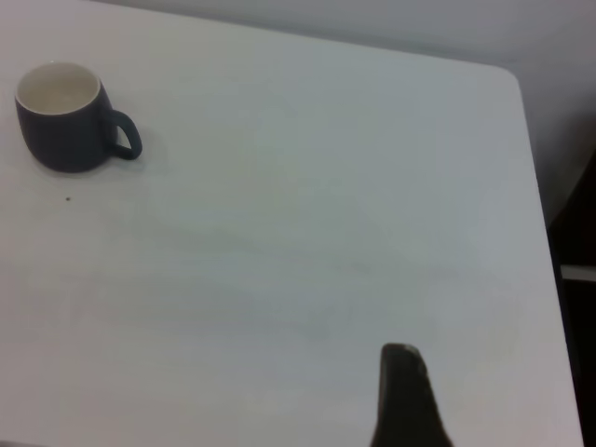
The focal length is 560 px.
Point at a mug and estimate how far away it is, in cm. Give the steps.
Pixel: (69, 121)
Edge pixels: (64, 63), (89, 170)
Apparent size = √((89 - 64)² + (170 - 63)²) = 110 px
Physical size ≈ 11.1 cm
Distance = focal length · physical size / apparent size = 560 · 11.1 / 110 = 56.5 cm
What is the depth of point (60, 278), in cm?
54.3
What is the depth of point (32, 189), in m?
0.597
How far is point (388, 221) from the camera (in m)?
0.615
